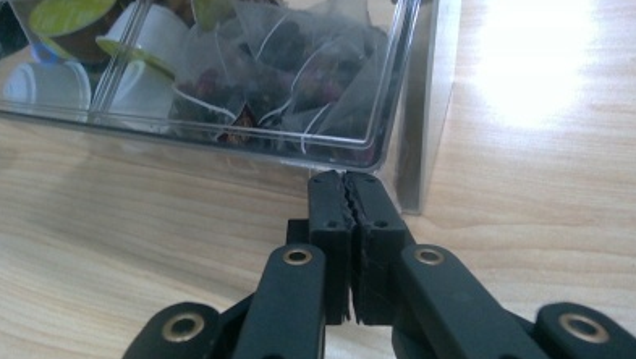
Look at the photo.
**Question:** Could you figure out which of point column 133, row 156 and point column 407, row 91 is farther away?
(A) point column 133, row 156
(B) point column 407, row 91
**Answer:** (A)

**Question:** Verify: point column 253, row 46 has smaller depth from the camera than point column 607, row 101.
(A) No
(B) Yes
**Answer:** (B)

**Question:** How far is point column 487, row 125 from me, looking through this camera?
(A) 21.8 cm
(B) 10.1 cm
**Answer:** (A)

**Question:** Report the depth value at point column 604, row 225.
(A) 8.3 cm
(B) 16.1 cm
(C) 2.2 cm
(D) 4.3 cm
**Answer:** (B)

